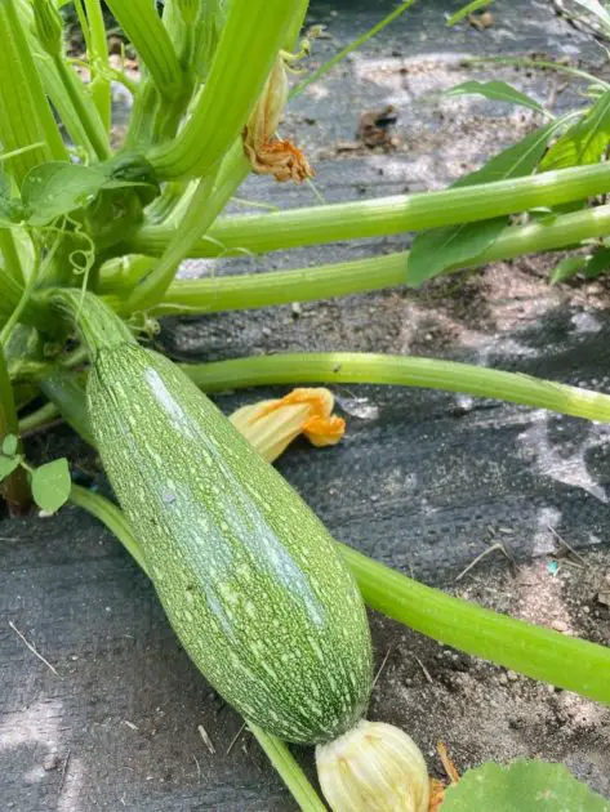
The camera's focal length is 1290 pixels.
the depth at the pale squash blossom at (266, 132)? 53.0 cm
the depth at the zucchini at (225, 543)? 49.6 cm
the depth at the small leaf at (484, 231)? 63.4 cm
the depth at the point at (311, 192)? 80.3 cm
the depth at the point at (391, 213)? 60.1 cm
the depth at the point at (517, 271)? 74.8 cm
